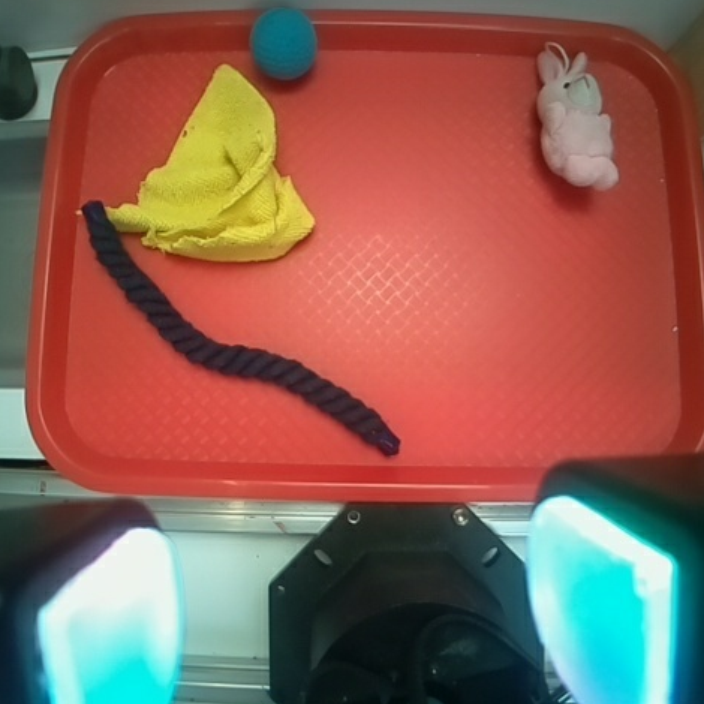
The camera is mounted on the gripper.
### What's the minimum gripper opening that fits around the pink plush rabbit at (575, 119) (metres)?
Close to 0.038 metres.

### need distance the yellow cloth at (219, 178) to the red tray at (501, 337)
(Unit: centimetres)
approx 18.8 centimetres

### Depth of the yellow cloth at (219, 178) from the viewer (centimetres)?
It's 28.2 centimetres away.

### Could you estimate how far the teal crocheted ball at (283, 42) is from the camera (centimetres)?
Around 27.8 centimetres.

